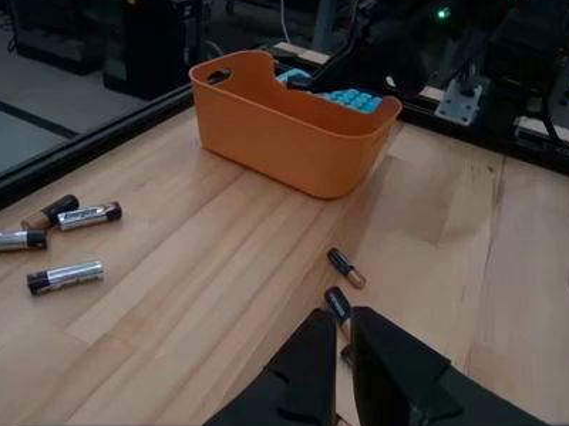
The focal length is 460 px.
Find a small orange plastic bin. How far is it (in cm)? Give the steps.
Location: (299, 138)
Edge pixels: (192, 90), (376, 155)
Apparent size = √((376 - 192)² + (155 - 90)²) = 195 px
Real size ≈ 19.5 cm
Depth = focal length · real size / apparent size = 460 · 19.5 / 195 = 46.0 cm
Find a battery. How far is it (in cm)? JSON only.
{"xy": [50, 280], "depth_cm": 31.7}
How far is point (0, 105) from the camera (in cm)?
219.0
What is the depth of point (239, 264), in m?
0.38
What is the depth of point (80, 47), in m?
2.49
